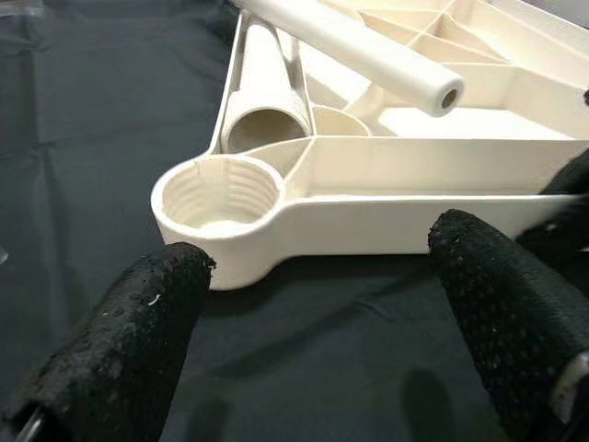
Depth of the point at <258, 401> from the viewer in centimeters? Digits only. 15.6
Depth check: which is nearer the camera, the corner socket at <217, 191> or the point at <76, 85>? corner socket at <217, 191>
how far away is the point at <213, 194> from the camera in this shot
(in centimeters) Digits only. 19.4
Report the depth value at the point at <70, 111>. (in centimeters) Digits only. 31.7
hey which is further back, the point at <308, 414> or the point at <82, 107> point at <82, 107>
